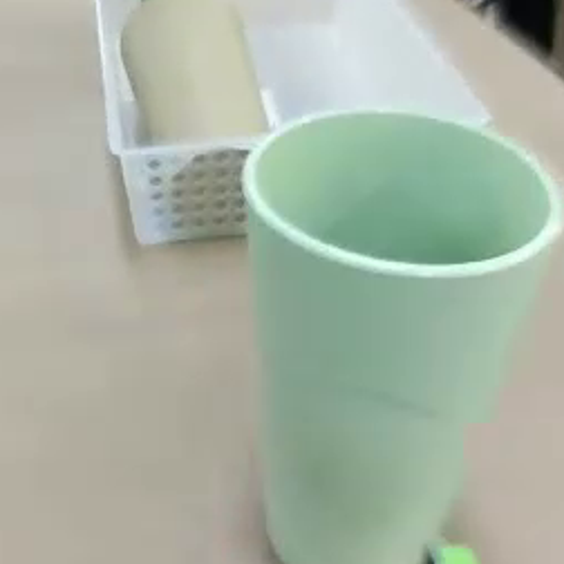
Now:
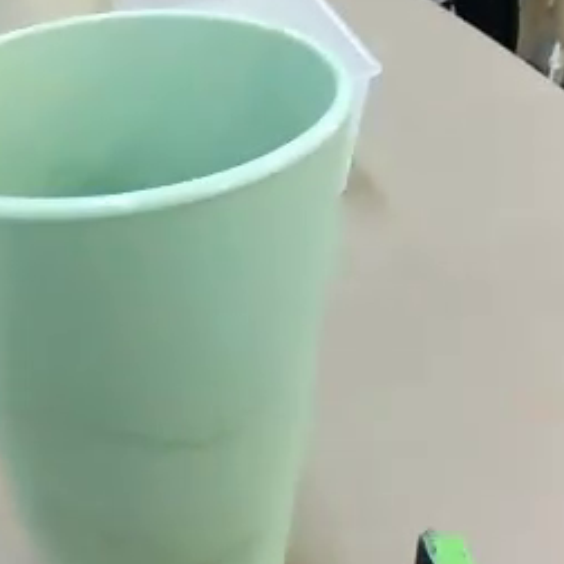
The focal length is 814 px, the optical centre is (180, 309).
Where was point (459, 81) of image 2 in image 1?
[531, 115]
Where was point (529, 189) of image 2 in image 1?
out of view
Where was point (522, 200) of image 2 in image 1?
out of view
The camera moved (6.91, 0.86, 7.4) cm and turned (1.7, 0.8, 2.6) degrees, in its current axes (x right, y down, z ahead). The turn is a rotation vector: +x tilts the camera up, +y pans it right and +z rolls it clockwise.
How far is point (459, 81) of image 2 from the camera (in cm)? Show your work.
Same point in image 1: (531, 115)
Lens distortion: too large to triangulate
Depth by eye: about 52.1 cm
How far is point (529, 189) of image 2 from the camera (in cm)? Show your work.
Same point in image 1: out of view, so can't triangulate
Depth by eye: about 40.8 cm
